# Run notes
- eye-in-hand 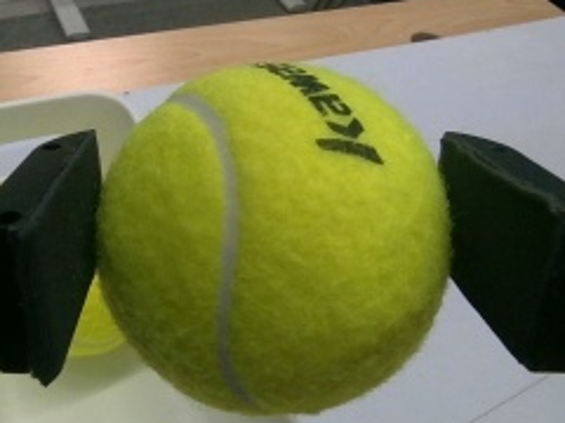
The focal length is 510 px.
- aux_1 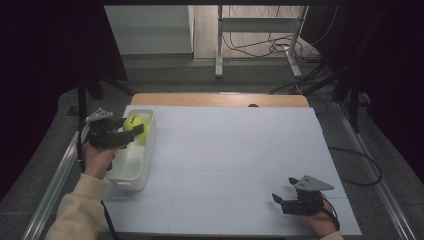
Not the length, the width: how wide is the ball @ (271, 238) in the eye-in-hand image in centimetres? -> 5.5 centimeters.
